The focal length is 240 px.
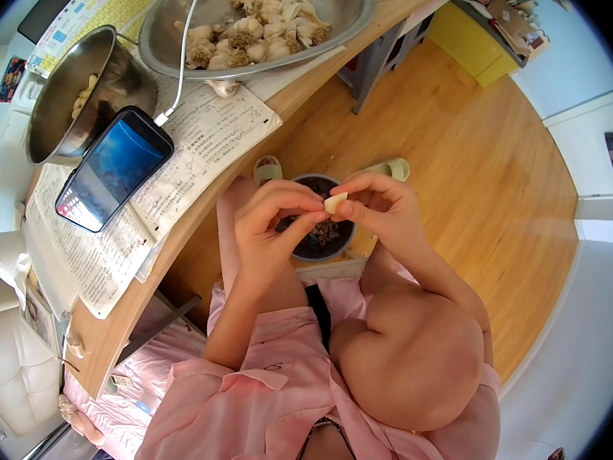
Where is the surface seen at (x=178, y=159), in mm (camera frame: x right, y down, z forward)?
(-139, -78, 222)

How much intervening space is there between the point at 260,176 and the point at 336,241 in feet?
1.386

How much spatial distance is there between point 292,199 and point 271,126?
0.093 m

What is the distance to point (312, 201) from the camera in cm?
20.9

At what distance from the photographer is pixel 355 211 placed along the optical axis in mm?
216

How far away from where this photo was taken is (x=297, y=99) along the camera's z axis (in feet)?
0.818

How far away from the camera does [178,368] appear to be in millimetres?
262

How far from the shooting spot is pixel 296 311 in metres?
0.487

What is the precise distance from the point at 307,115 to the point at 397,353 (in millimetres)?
1044

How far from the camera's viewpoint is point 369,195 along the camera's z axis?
0.844 feet

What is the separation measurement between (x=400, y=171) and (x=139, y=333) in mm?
1141

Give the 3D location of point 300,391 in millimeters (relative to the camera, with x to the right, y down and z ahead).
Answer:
(-4, 195, 238)

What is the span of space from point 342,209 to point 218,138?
5.88 inches

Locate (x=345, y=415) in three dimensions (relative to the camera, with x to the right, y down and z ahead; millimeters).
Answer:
(47, 201, 197)

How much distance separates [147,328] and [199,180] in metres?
0.664

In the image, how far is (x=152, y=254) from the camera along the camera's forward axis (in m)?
0.239

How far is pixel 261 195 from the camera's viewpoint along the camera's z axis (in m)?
0.213

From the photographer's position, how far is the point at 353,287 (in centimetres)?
55.4
